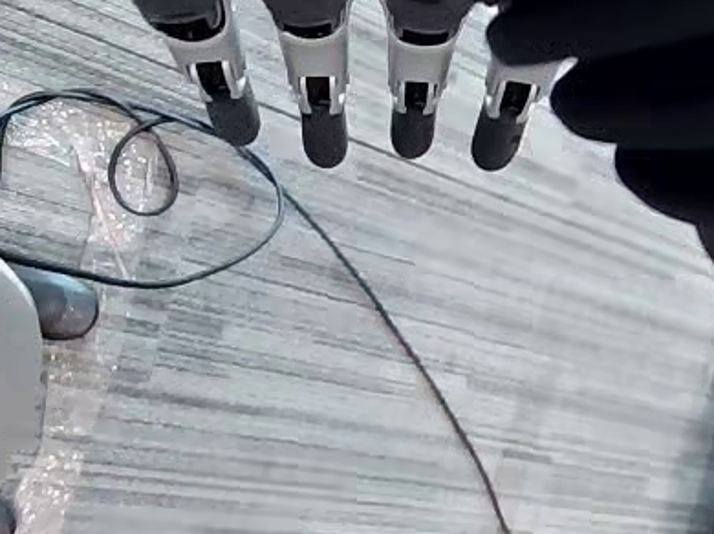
What's the z-distance of the point at (670, 147) from the camera?
Answer: About 7.2 centimeters.
How far apart are the point at (670, 147) and the point at (43, 55) in real space, point to point?
Answer: About 64.3 centimeters.
Estimate the true distance between the point at (132, 527) and the point at (226, 507).
Answer: About 9.2 centimeters.
Depth estimate for the point at (226, 507), please.
Answer: About 64.4 centimeters.
Depth reading at the point at (132, 527)?
Answer: About 62.1 centimeters.
Camera-to-point at (205, 13) range?
Answer: About 12.3 centimeters.
Please tell me the depth of the point at (189, 456) as seen from the camera.
Answer: About 63.2 centimeters.
